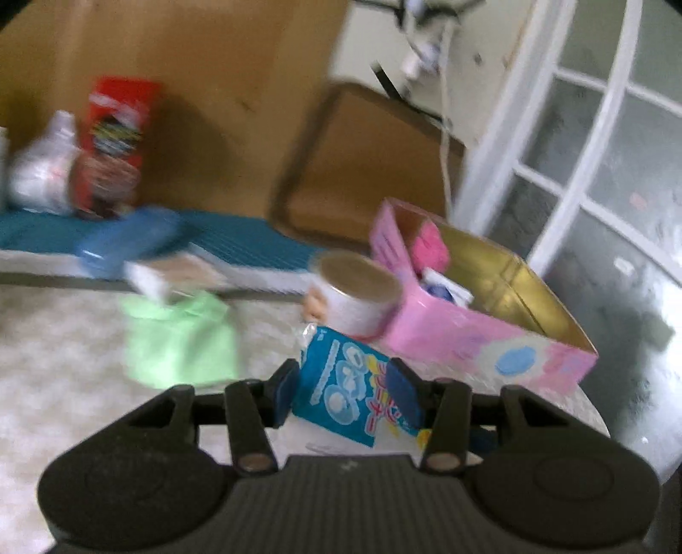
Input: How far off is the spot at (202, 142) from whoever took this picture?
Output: 394 mm.
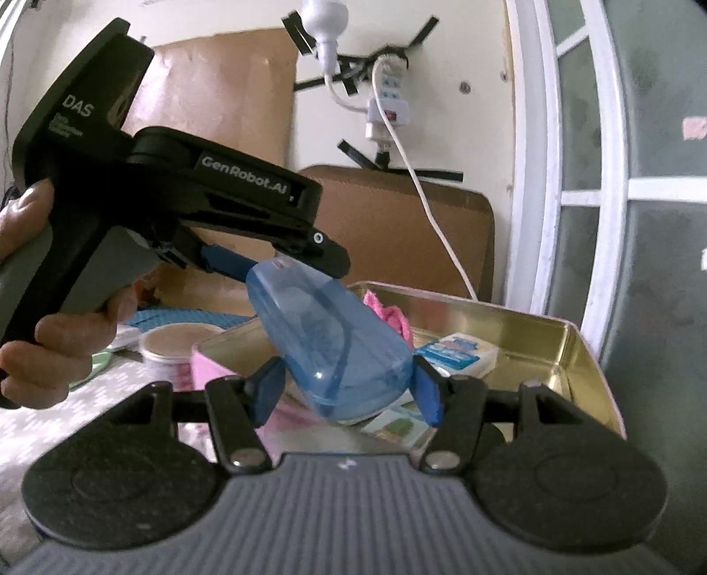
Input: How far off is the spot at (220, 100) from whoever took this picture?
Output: 479 mm.
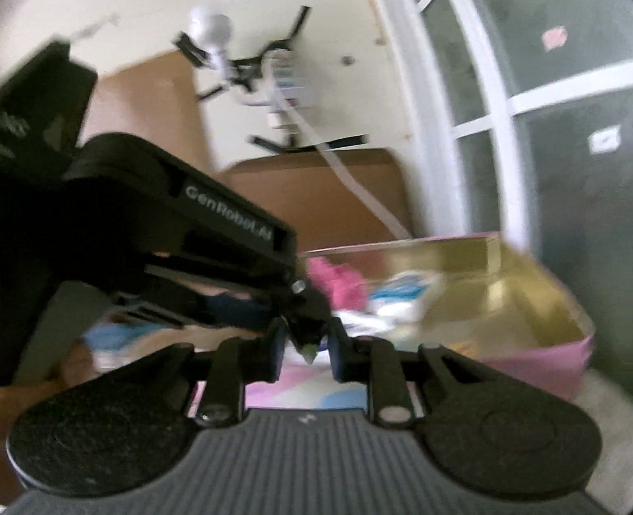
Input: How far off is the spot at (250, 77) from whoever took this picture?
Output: 476 mm.
